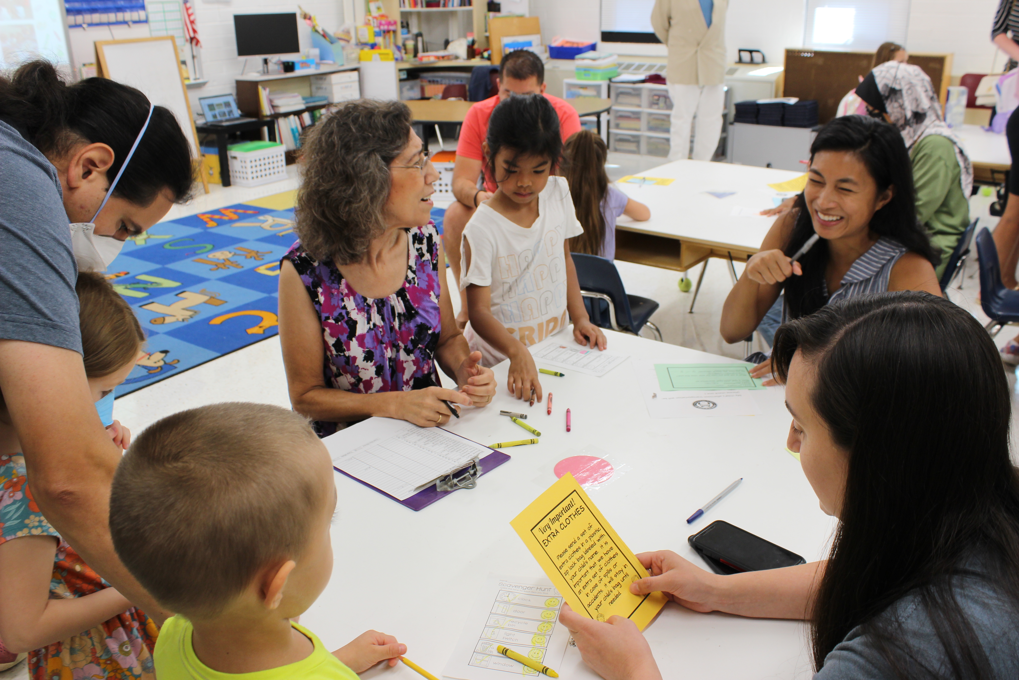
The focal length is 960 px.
[request] Work out whether the purple clipboard or the yellow paper on table @ (585, 556) is the more distant one.
[reply] The purple clipboard
[request] Given point (882, 230) and point (369, 174), return the one farther from the camera.
[reply] Point (882, 230)
[request] Identify whichever of point (315, 328) and point (943, 343) lies farther from the camera.
[reply] Point (315, 328)
